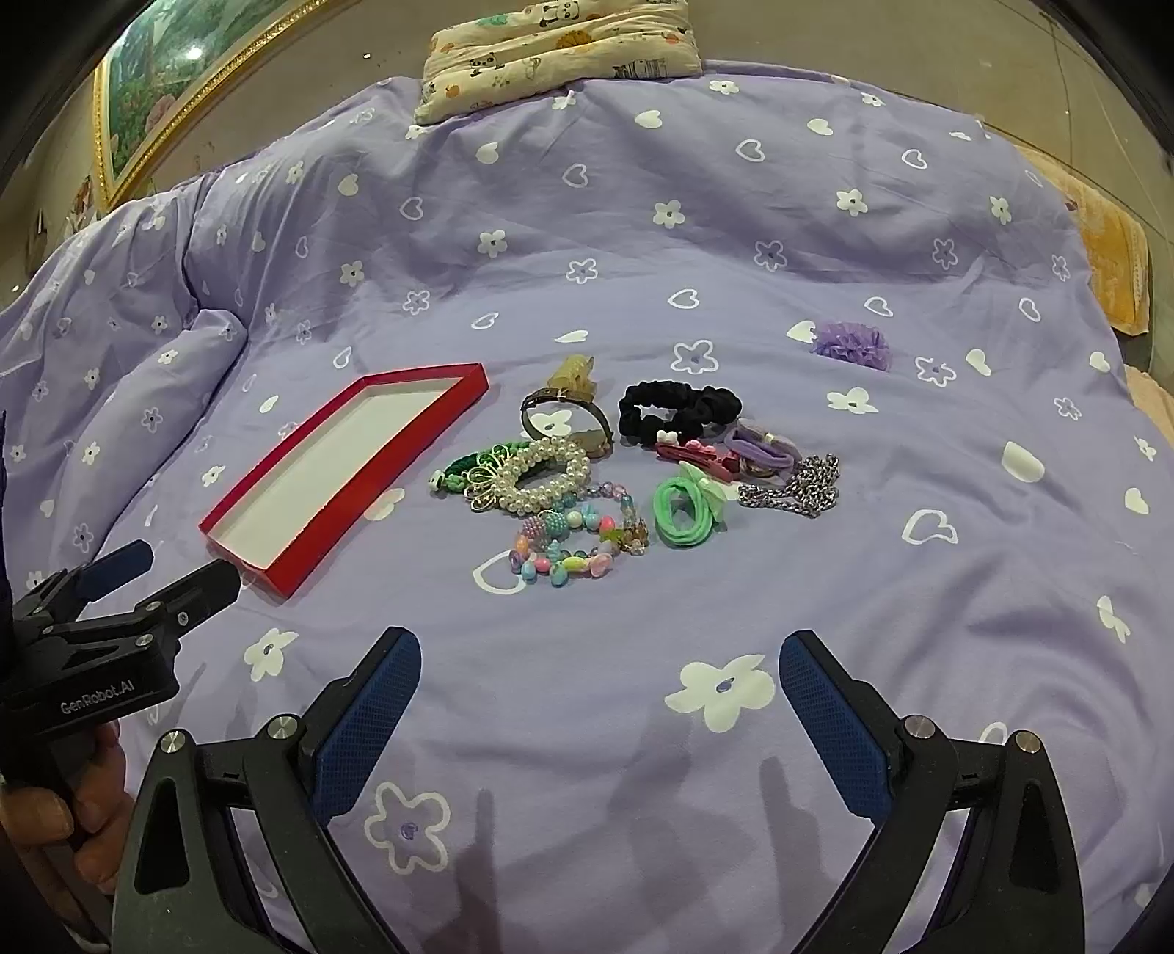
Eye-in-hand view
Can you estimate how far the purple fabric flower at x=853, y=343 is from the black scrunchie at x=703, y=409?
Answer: about 17.4cm
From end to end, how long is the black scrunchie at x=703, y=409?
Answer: about 8.3cm
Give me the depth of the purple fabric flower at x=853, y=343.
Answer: about 33.0cm
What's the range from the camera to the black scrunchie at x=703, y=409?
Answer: about 29.4cm
